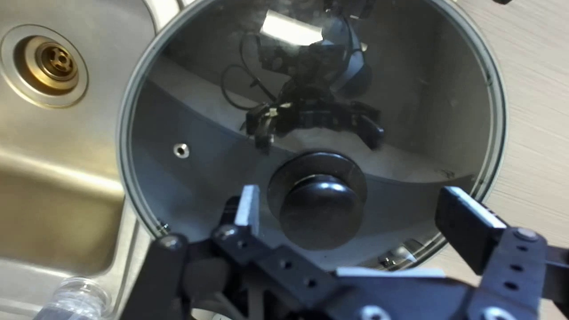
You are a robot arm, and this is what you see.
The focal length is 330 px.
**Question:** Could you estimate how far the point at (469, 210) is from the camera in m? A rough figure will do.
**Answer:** Somewhere near 0.14 m.

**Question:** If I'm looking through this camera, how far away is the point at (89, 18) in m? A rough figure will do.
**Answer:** That's 0.41 m.

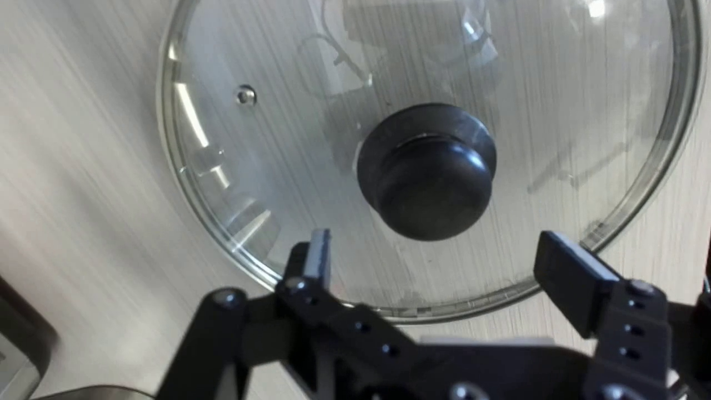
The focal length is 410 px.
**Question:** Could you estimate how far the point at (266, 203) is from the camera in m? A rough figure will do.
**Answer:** Somewhere near 0.22 m.

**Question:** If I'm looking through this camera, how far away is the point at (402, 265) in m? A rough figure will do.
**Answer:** That's 0.24 m.

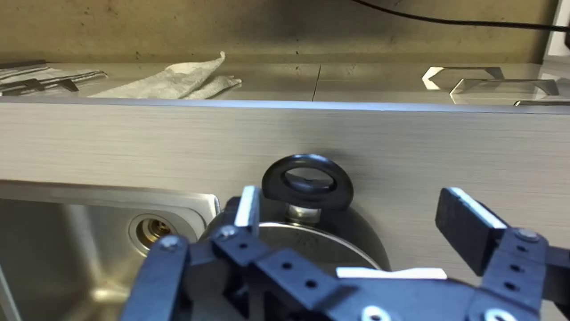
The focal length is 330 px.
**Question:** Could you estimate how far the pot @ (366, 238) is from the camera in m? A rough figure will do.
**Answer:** Somewhere near 0.33 m.

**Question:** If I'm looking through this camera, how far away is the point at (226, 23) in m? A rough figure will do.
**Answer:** That's 1.12 m.

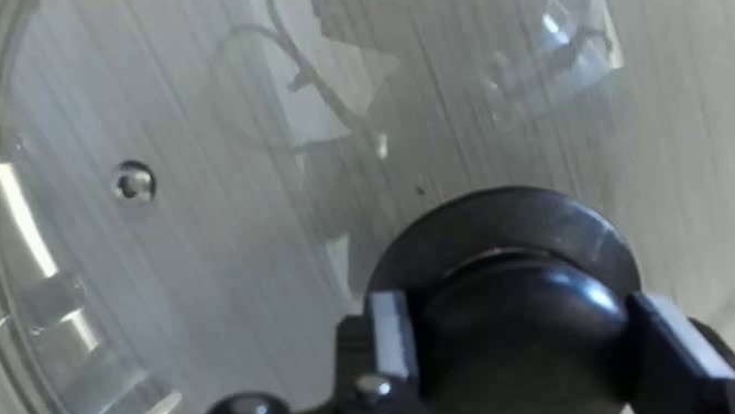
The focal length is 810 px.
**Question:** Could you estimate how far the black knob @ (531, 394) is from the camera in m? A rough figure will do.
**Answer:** Somewhere near 0.15 m.

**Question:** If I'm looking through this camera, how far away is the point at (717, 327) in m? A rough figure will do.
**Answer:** That's 0.21 m.

